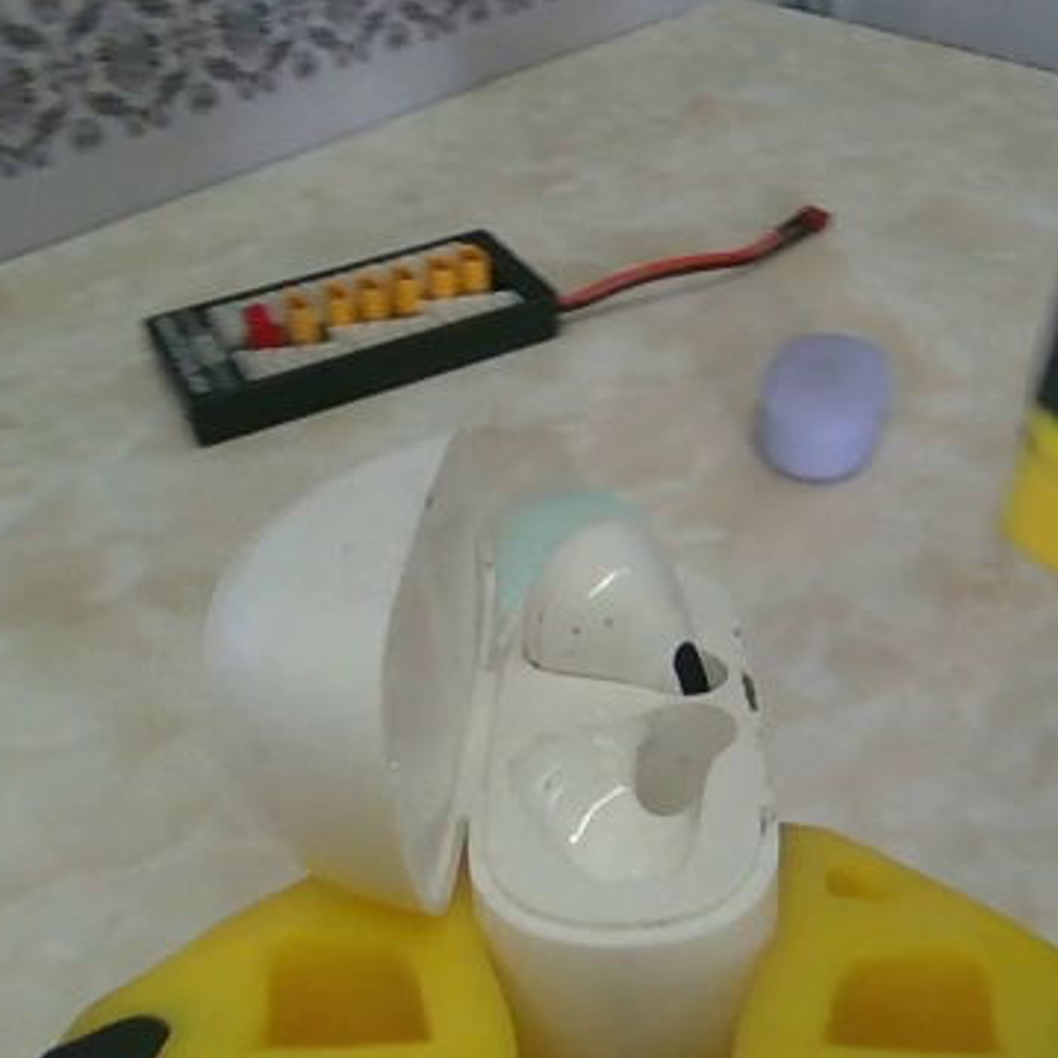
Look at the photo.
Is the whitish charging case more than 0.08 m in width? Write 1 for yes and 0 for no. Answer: 0
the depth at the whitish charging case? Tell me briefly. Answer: Roughly 0.079 m from the viewpoint.
